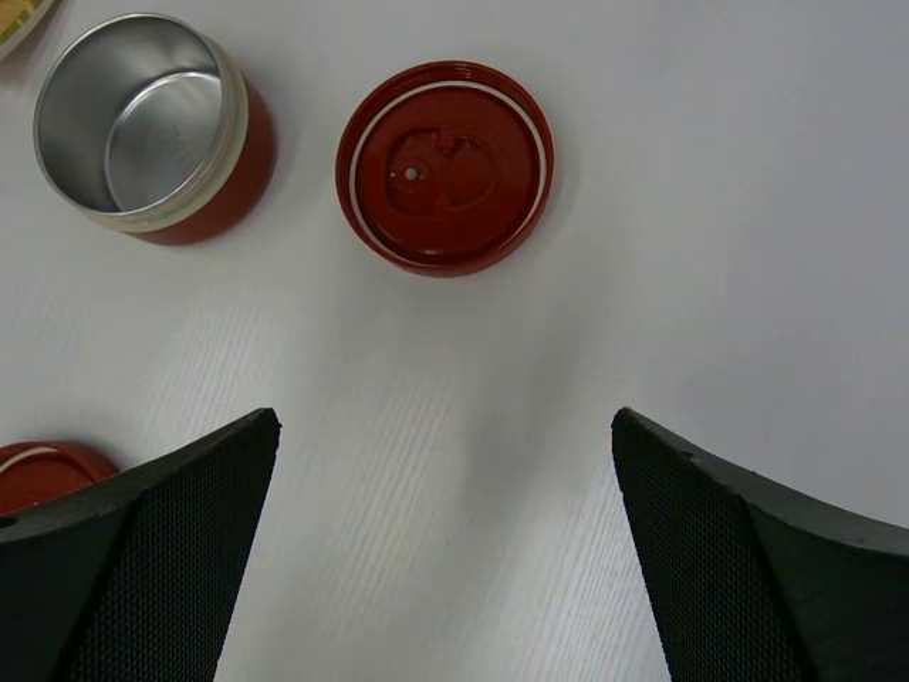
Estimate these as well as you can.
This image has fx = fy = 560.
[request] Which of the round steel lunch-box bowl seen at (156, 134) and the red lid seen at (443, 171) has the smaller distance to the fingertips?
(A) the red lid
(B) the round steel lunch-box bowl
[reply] A
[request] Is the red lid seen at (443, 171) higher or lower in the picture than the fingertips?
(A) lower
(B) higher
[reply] B
